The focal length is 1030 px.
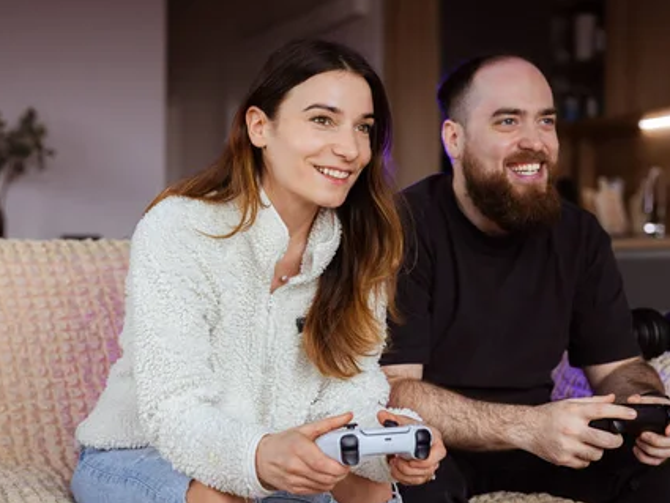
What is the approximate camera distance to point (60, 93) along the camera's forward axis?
5.35 m

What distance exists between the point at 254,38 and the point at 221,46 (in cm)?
72

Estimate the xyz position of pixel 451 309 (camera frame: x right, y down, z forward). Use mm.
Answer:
(204, 102, 1799)

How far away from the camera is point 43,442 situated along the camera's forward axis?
1896 mm

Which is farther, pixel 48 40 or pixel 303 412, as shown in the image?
pixel 48 40

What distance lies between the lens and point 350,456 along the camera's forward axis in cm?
118

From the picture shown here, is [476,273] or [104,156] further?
[104,156]

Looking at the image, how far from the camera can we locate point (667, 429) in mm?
1577

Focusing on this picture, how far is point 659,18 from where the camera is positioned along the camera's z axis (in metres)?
4.45

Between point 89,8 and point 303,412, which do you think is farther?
point 89,8

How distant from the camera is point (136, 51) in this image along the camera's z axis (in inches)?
217

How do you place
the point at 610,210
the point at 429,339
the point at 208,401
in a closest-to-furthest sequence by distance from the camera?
1. the point at 208,401
2. the point at 429,339
3. the point at 610,210

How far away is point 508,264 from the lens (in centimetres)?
187

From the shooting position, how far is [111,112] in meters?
5.45

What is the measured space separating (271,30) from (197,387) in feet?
20.2

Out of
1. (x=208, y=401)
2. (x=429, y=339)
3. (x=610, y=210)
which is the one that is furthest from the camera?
(x=610, y=210)

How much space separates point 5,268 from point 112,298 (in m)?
0.21

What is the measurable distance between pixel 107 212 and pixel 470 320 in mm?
3968

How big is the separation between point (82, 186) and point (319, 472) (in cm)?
446

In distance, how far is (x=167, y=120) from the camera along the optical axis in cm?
982

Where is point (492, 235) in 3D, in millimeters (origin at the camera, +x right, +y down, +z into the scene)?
(289, -29, 1887)

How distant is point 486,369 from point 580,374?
359 millimetres

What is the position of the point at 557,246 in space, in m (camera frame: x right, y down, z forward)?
(0.41, -0.01, 1.90)
